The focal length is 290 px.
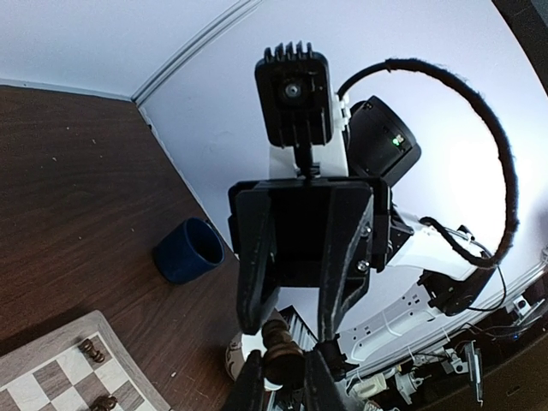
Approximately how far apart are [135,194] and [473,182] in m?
0.750

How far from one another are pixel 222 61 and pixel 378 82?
15.17 inches

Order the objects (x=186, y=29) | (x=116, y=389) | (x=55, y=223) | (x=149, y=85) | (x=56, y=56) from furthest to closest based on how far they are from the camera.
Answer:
(x=149, y=85) → (x=186, y=29) → (x=56, y=56) → (x=55, y=223) → (x=116, y=389)

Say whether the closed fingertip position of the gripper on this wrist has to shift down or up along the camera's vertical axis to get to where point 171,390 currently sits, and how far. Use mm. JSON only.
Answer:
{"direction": "down", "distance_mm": 177}

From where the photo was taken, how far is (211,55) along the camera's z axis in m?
0.648

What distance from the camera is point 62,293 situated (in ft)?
0.846

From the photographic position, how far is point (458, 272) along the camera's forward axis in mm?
350

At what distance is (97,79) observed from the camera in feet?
1.627

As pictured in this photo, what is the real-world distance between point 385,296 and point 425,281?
0.996 feet

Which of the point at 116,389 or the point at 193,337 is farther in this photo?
the point at 193,337

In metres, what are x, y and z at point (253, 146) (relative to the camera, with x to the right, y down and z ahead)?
(-0.068, -0.162, 0.677)

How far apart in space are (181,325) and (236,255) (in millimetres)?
301

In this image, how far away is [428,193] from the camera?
0.628m

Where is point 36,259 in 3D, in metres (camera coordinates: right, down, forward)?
(-0.282, 0.052, 0.246)

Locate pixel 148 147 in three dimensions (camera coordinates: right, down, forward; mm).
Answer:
(-303, -152, 600)

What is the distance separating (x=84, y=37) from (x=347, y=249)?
567 millimetres

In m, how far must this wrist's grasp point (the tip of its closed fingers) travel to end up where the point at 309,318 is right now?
0.725

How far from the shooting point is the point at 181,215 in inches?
22.64

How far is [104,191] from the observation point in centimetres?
41.0

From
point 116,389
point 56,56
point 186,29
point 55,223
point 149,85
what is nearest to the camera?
point 116,389

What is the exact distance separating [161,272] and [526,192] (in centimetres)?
86.7

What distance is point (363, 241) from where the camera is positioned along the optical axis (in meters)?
0.158

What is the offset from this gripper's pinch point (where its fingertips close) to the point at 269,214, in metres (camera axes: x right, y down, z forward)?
(-0.007, -0.053, 0.055)

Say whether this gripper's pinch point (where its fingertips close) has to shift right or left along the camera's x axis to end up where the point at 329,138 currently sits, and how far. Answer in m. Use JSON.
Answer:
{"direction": "right", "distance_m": 0.024}

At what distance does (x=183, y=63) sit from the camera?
2.170 ft

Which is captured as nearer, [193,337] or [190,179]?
[193,337]

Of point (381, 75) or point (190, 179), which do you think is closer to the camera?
point (381, 75)
